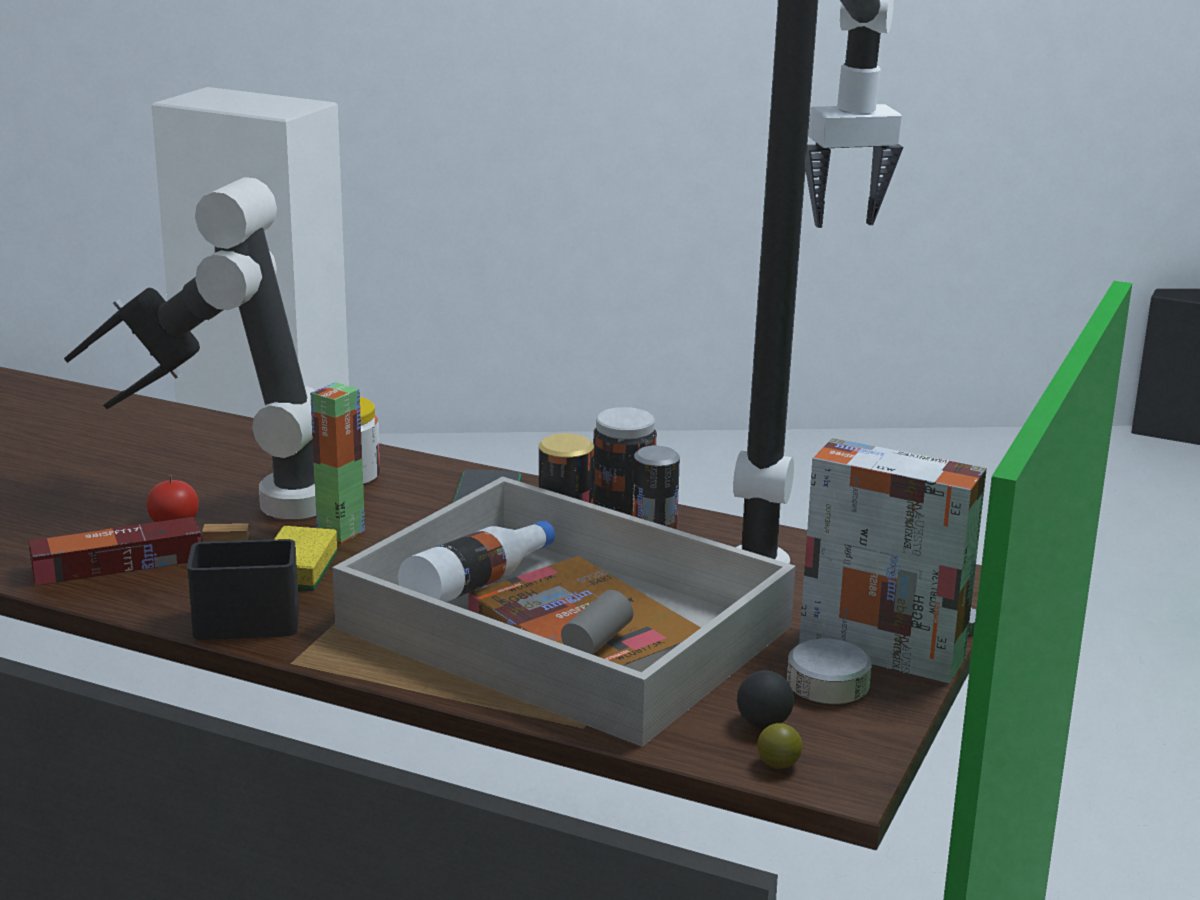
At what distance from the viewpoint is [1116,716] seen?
130.68 inches

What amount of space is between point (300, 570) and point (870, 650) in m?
0.642

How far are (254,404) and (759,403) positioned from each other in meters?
1.823

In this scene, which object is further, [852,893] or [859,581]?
[852,893]

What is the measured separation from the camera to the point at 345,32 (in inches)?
162.23

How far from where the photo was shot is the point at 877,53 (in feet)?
7.325

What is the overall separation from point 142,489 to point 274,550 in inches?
15.47

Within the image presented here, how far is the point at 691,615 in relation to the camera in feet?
6.465

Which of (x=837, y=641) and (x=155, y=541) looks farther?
(x=155, y=541)

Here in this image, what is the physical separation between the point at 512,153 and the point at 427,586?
252.0 cm

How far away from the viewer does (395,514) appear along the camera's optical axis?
220.6 cm

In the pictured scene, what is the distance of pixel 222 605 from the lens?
6.213 feet

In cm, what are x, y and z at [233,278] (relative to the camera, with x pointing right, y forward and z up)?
(-42.7, 206.7, 20.0)

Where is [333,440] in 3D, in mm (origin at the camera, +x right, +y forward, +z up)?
(-312, 2076, 11)

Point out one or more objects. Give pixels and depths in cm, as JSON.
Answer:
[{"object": "bin", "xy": [243, 589], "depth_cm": 188.9}, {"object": "ball", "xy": [779, 746], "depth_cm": 167.4}]

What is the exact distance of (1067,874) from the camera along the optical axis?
2868 mm

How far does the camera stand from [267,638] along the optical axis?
1913mm

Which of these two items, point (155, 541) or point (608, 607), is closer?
point (608, 607)
